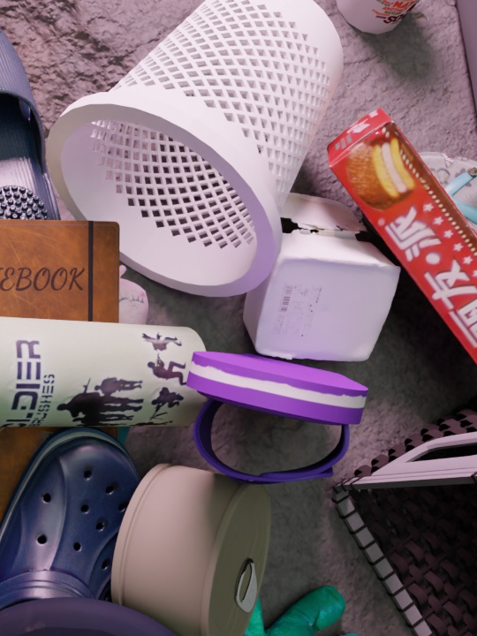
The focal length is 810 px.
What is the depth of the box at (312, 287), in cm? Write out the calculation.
Edges: (342, 203), (276, 357)
Physical size ≈ 14.6 cm
Size in pixels = sqrt((342 - 276)^2 + (357 - 203)^2) = 168 px
Depth = focal length * physical size / size in pixels = 810 * 14.6 / 168 = 70.4 cm
